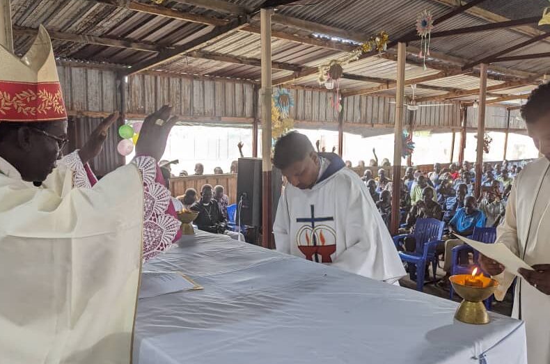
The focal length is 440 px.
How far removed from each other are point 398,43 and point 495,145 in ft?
63.8

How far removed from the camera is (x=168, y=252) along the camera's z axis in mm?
2454

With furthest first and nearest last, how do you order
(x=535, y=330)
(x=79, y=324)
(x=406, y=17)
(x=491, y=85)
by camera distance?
(x=491, y=85) → (x=406, y=17) → (x=535, y=330) → (x=79, y=324)

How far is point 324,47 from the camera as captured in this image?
9.16 m

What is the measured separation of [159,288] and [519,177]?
6.60ft

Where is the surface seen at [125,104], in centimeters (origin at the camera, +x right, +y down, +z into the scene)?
(-389, -204, 1186)

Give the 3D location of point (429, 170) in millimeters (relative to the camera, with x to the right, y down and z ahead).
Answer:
(6899, -526, 19284)

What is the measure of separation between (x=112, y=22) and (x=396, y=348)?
803cm

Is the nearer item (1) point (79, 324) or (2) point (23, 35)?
(1) point (79, 324)

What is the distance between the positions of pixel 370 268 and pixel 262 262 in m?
0.77

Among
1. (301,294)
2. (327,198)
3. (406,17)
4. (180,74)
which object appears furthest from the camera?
(180,74)

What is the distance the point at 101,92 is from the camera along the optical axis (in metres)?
11.4

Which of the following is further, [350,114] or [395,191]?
[350,114]

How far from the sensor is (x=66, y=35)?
8.04 m

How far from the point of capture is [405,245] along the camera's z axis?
6.59 meters

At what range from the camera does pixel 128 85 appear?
1196cm

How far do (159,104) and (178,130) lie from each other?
1.97m

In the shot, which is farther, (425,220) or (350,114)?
(350,114)

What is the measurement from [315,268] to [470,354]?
3.16 ft

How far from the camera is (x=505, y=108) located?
2354 centimetres

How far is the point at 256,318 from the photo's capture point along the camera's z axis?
1.48m

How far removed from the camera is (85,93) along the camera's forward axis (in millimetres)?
11131

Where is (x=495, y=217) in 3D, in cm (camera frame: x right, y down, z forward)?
(367, 59, 713)
